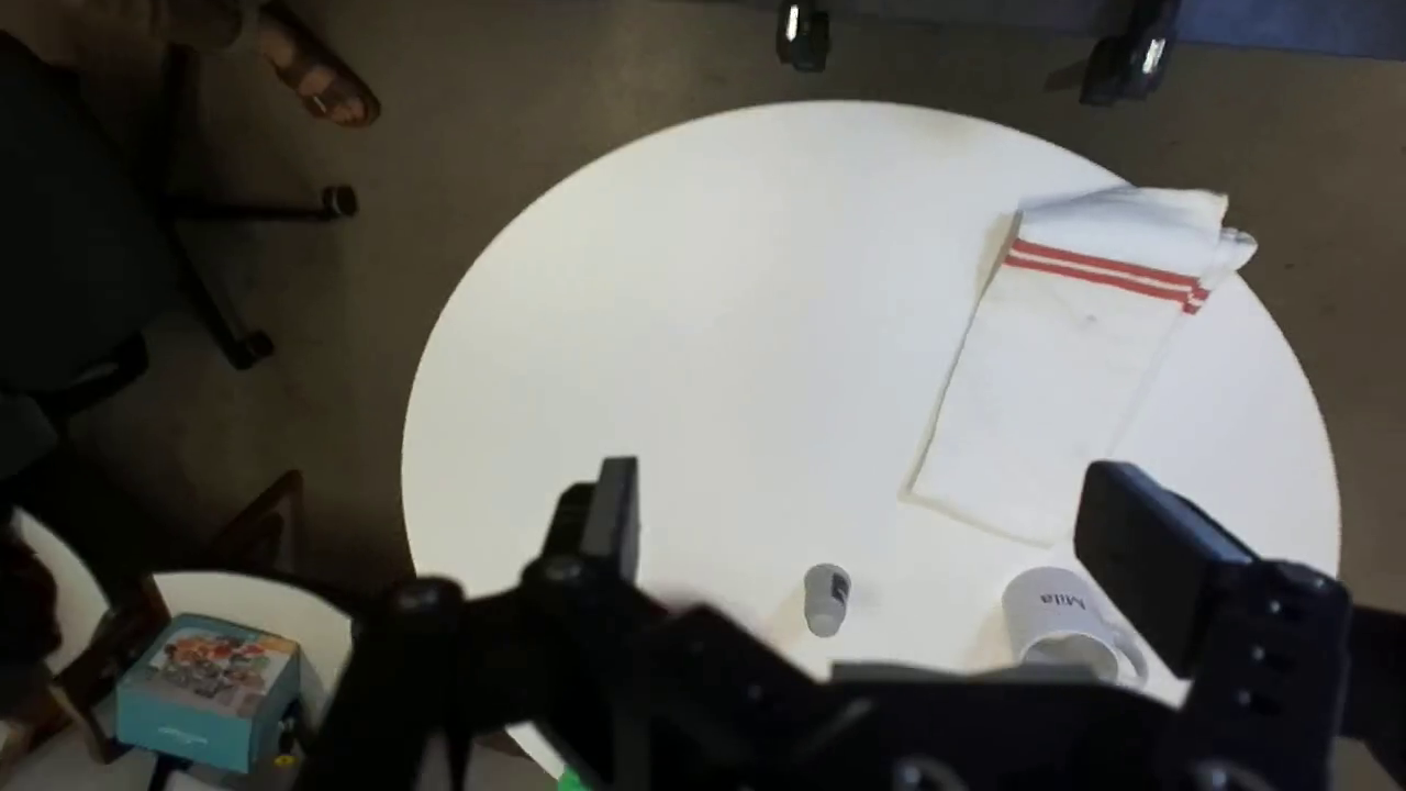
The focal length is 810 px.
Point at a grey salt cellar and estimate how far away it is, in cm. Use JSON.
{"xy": [827, 598], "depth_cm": 77.3}
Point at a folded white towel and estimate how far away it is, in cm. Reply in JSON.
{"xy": [1044, 397], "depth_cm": 69.4}
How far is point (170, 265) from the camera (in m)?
1.474
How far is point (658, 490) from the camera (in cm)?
83.3
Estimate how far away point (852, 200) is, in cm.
69.0
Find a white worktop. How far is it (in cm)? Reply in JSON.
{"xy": [704, 319], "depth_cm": 75.9}
